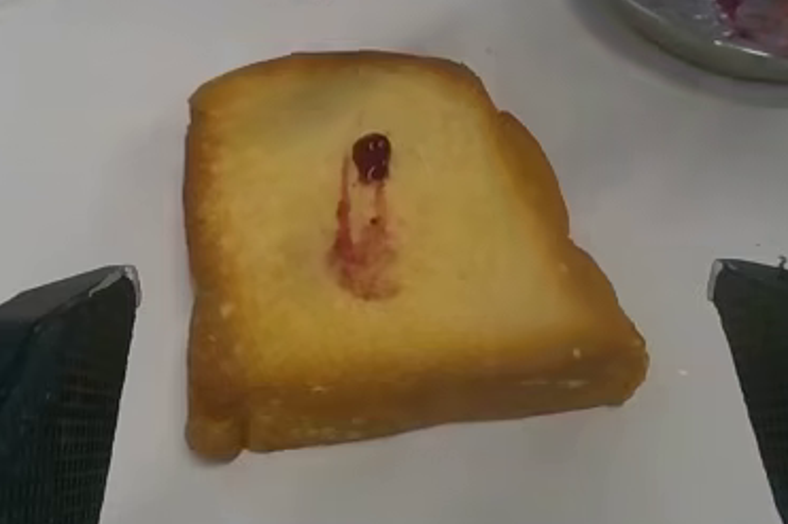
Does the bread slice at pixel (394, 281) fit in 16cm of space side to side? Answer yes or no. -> Yes.
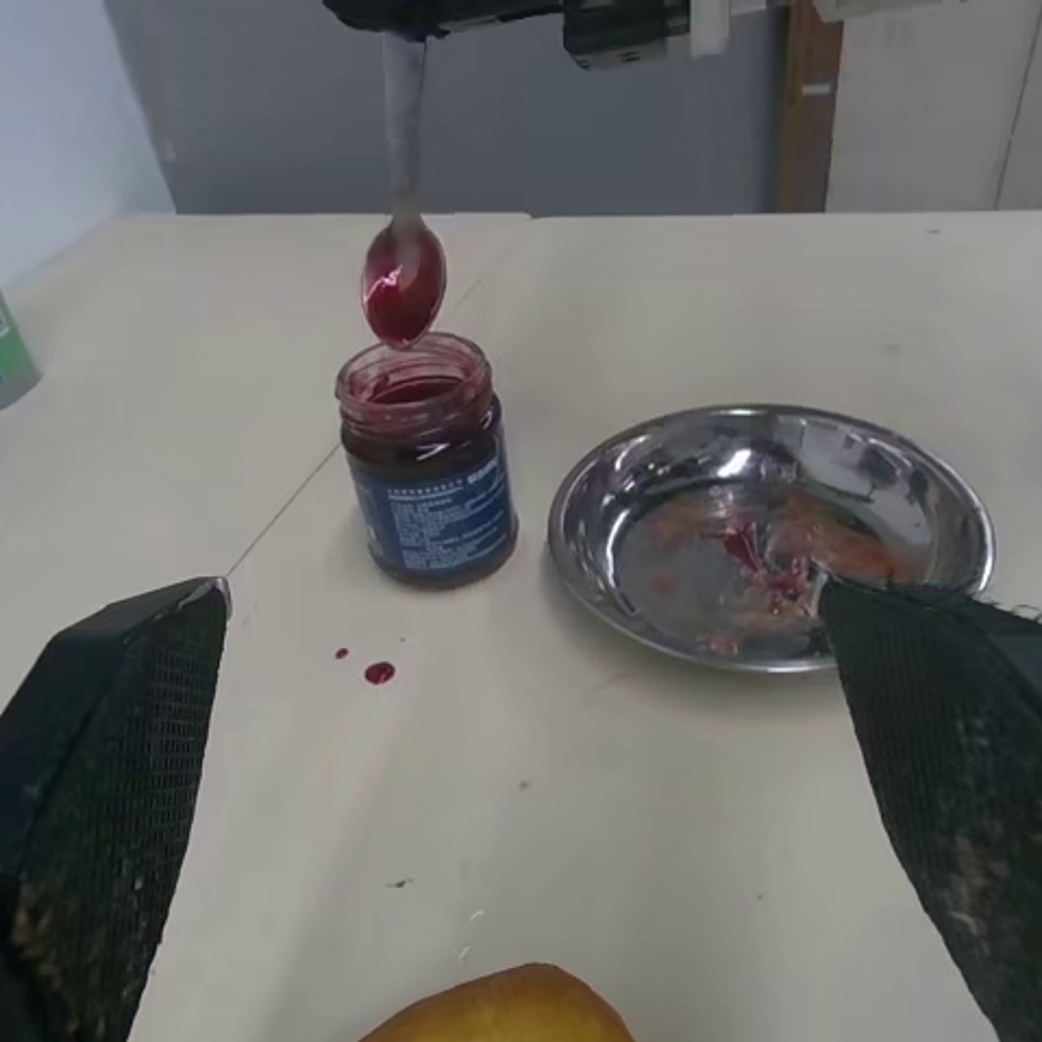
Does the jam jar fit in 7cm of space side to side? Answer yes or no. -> Yes.
